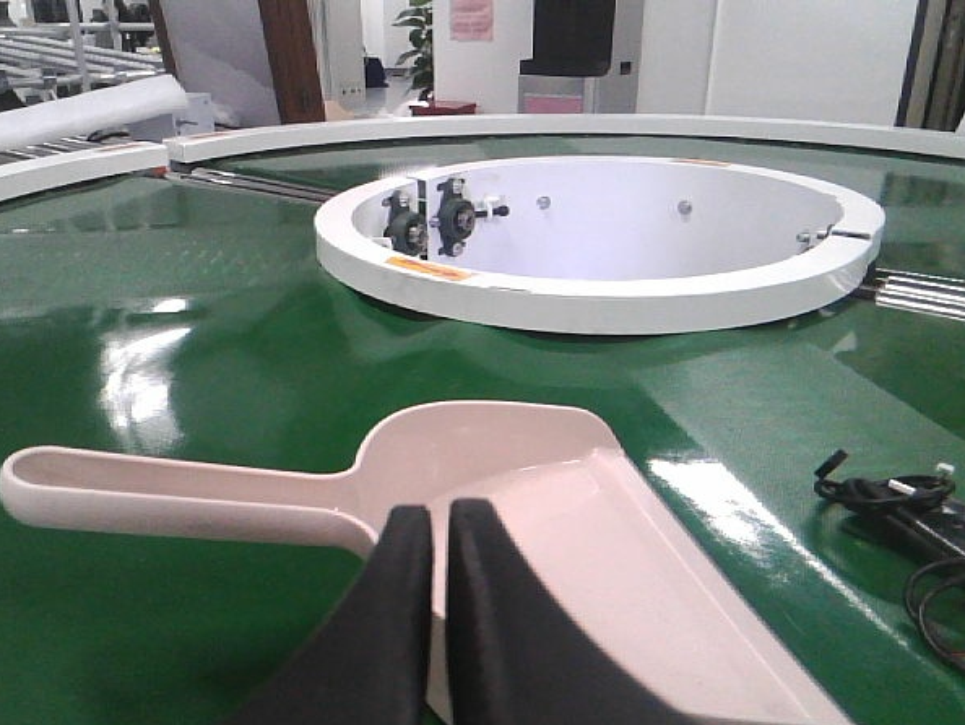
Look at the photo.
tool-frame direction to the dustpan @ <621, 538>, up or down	down
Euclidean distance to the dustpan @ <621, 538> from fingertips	28.8 cm
